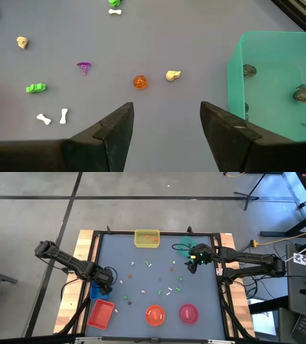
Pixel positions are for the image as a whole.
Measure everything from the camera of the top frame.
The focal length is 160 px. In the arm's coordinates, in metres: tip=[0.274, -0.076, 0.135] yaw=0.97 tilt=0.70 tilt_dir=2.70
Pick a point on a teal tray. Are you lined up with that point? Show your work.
Teal tray: pixel (239, 71)
Spot straight below the gripper: (170, 126)
Offset right in the image ≈ 0.089 m
Offset up in the image ≈ 0.062 m
Image right, in the arm's axes = (cos(yaw), sin(yaw)) = (cos(0.97), sin(0.97)) = (0.565, 0.825)
Image up, in the arm's axes = (-sin(yaw), cos(yaw)) = (-0.825, 0.565)
Move = offset right × image right + offset up × image up = 0.089 × (0.565, 0.825) + 0.062 × (-0.825, 0.565) = (-0.001, 0.108) m
Target = tip + move = (0.274, -0.076) + (-0.001, 0.108) = (0.273, 0.032) m
Distance to move = √((-0.001)² + 0.108²) = 0.108 m
Lined up (within 0.02 m)? 0.108 ≥ 0.02, so no
